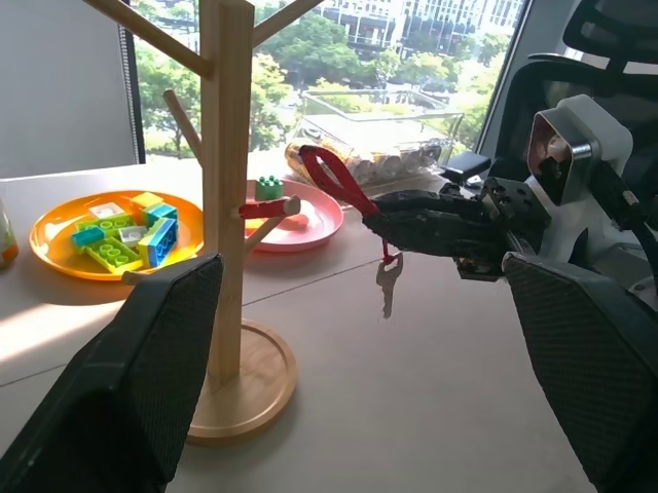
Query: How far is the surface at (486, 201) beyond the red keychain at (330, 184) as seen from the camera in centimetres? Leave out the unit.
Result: 4.7
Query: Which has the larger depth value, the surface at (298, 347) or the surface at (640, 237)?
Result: surface at (298, 347)
